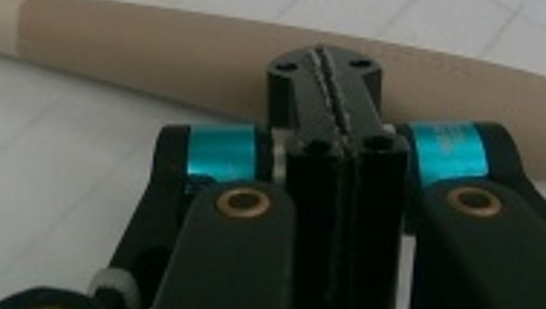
camera distance: pixel (475, 21) less than pixel (41, 278)? No.
camera distance: pixel (192, 281) less than pixel (489, 105)? Yes.
camera distance: pixel (65, 21) less than pixel (249, 203)? No.
camera distance: pixel (478, 50) less than the spatula at pixel (76, 30)? No.
The spatula at pixel (76, 30) to pixel (475, 21), how far? [inches] 3.2 in.
